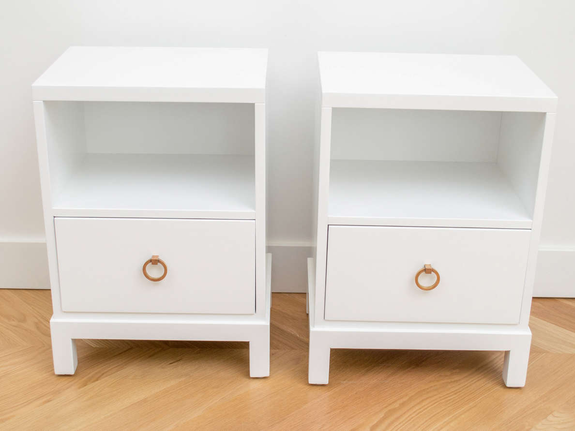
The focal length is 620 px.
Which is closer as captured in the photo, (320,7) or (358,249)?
(358,249)

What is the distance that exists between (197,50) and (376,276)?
1.86 feet

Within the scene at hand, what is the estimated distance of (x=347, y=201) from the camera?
44.5 inches

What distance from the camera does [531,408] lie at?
1.11m

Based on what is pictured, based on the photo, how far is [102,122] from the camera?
136cm

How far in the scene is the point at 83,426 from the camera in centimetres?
105

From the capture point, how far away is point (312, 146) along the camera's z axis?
4.58 ft

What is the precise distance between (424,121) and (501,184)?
9.4 inches

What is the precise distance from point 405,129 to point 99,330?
2.48 feet

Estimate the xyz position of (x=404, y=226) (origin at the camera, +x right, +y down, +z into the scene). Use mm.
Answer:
(201, 18, 1068)

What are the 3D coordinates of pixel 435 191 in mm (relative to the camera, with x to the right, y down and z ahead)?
(281, -46, 1184)

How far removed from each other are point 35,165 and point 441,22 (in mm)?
951

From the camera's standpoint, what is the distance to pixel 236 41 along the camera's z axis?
1.33 metres

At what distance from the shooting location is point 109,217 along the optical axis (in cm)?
107

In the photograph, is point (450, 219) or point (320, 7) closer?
point (450, 219)

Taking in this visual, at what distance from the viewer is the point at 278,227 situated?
147 centimetres

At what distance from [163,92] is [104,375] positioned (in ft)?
1.81

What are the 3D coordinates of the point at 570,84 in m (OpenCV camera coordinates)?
(0.62, -0.28, 1.35)

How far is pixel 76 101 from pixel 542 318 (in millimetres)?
1109

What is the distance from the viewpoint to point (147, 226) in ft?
3.54
